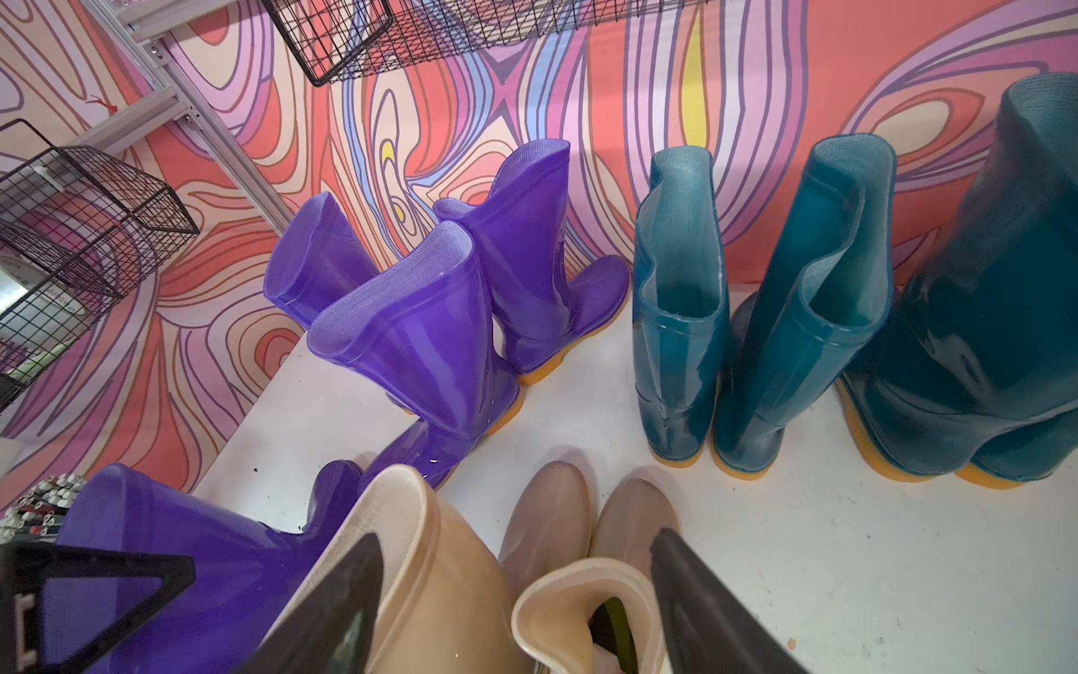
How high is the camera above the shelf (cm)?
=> 44.7 cm
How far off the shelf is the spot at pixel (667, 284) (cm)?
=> 26.7 cm
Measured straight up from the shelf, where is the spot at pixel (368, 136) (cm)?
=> 25.2 cm
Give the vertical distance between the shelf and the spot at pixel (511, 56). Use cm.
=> 30.8 cm
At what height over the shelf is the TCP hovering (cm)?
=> 34.5 cm
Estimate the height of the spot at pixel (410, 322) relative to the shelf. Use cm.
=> 24.4 cm
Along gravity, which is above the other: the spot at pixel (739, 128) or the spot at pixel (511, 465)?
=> the spot at pixel (739, 128)
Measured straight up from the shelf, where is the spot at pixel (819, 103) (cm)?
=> 21.4 cm
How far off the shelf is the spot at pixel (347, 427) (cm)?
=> 0.0 cm
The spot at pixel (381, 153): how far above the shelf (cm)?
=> 22.6 cm
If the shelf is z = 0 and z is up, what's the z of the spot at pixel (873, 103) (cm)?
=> 20.7 cm
